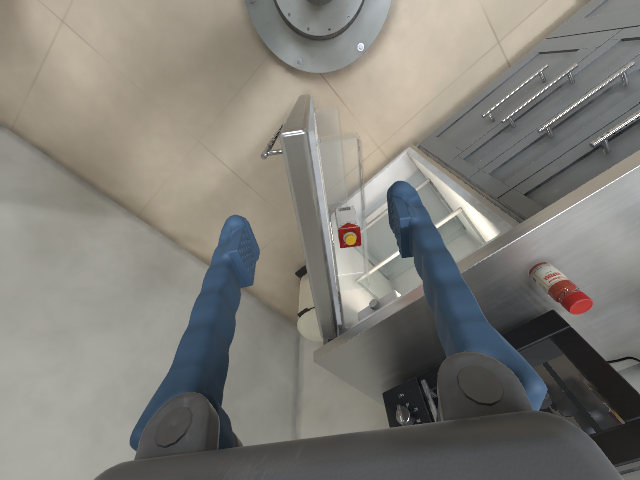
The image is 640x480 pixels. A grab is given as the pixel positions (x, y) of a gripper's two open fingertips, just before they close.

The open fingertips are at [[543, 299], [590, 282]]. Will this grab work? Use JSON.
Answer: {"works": true}

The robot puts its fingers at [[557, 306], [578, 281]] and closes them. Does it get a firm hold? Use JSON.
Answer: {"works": true}

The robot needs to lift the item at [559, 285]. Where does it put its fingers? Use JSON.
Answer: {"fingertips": [[550, 304], [584, 282]]}

